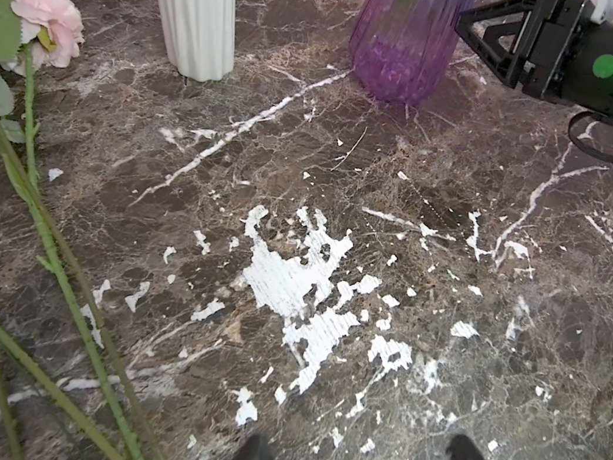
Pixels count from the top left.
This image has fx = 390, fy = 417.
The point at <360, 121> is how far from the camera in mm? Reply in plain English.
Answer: The distance from the camera to the point at <360, 121> comes out to 396 millimeters.
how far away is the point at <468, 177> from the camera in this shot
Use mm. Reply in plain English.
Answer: The camera depth at the point at <468, 177> is 392 millimeters.
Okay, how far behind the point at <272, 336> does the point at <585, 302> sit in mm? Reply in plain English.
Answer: With the point at <272, 336> set to zero depth, the point at <585, 302> sits at 56 millimeters.
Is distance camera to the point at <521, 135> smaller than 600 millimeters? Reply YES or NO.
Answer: YES
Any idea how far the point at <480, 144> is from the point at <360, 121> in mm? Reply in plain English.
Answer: The vector from the point at <480, 144> to the point at <360, 121> has a length of 139 millimeters.
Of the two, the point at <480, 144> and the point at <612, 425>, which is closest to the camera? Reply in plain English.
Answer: Of the point at <480, 144> and the point at <612, 425>, the shallower in depth is the point at <612, 425>.
